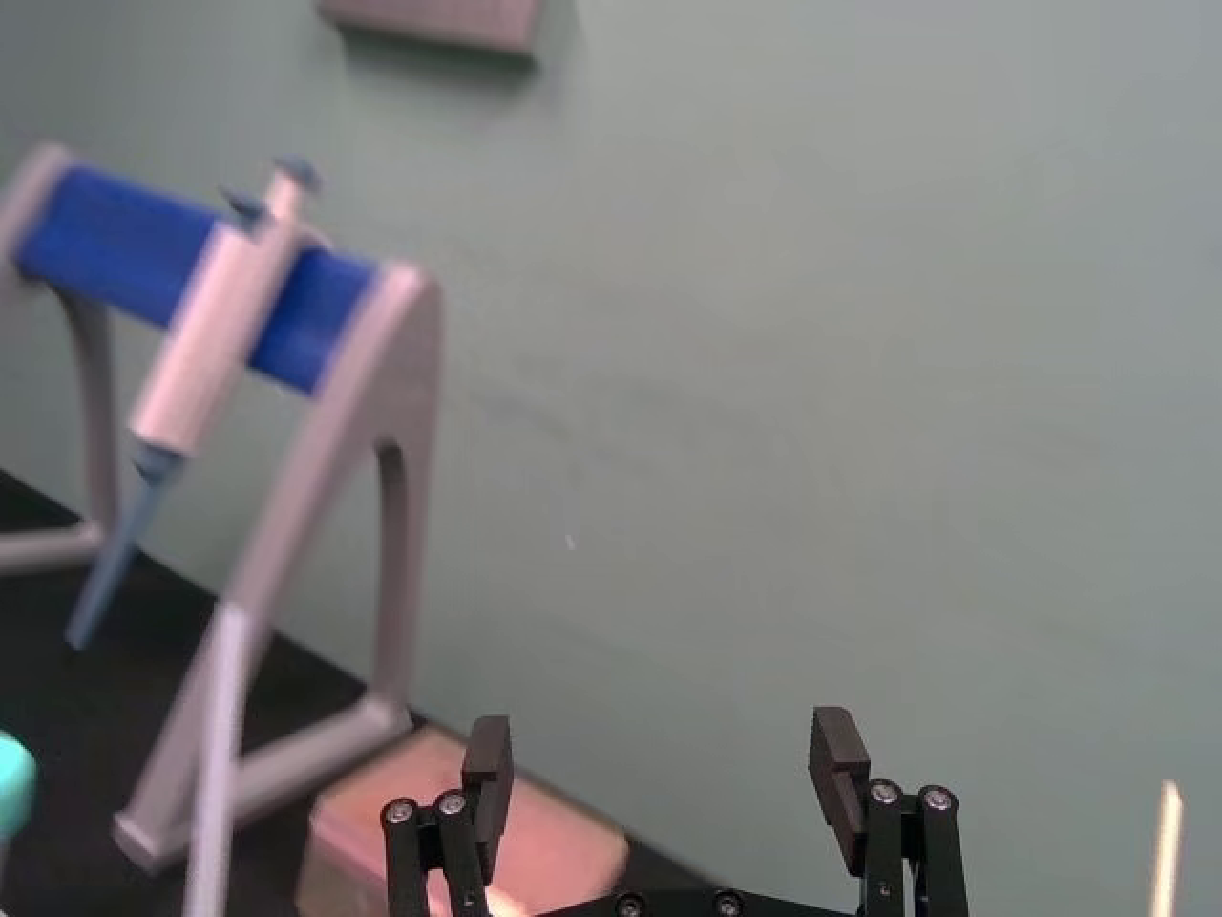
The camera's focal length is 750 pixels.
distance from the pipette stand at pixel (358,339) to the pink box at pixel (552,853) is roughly 24 centimetres
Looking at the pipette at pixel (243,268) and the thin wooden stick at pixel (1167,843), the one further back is the pipette.
